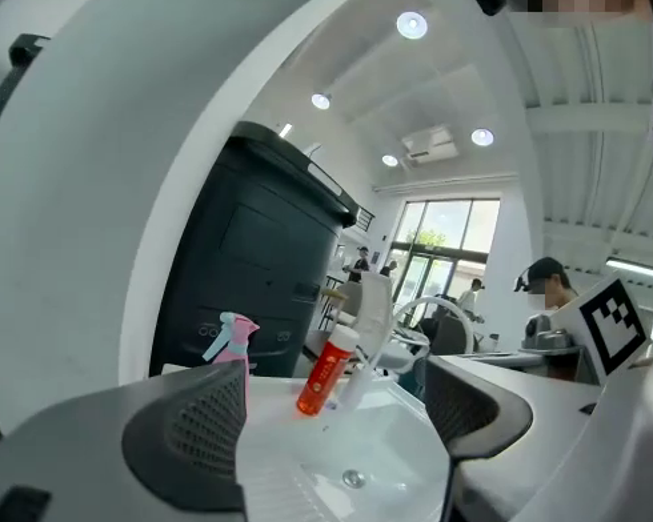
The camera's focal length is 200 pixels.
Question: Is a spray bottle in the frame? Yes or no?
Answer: yes

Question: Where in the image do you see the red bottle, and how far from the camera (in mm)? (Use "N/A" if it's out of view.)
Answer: (328, 376), 382 mm

